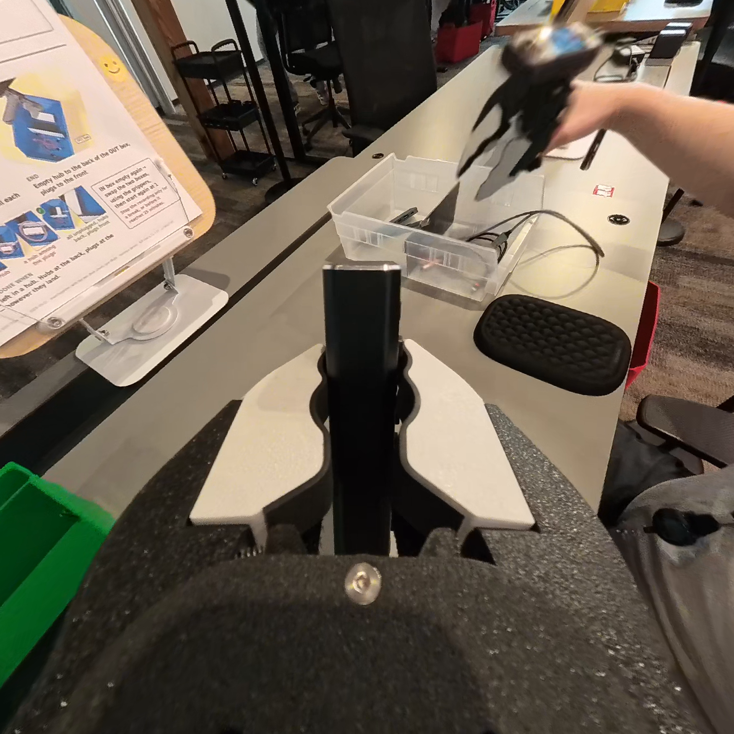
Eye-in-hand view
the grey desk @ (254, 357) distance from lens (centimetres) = 47.0
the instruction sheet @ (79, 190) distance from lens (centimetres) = 35.3
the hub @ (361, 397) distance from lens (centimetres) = 10.6
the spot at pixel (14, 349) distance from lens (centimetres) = 33.7
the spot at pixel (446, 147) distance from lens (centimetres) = 87.9
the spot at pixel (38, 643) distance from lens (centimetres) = 28.8
